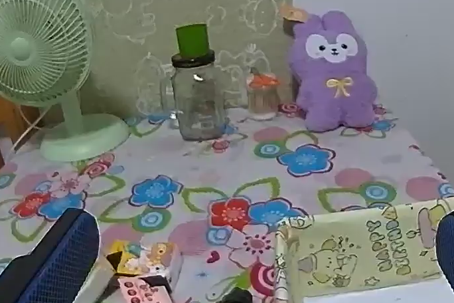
With left and right reversed by mistake, which of the purple plush bunny or the green desk fan would be picked as 'the one on the left'?
The purple plush bunny.
If this image had been mistakenly mirrored left-to-right, on which side of the green desk fan would the purple plush bunny appear, left or right?
Left.
